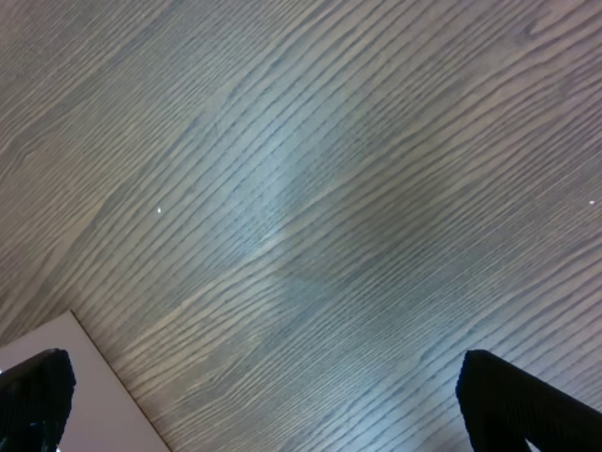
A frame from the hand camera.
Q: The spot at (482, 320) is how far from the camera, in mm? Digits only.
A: 361
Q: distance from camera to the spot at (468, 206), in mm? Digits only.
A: 350
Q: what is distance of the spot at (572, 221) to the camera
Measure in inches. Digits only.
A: 13.7
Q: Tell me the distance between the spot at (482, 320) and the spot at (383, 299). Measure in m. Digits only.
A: 0.084
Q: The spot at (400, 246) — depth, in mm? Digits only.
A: 356
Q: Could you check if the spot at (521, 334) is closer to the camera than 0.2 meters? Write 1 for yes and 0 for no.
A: 0
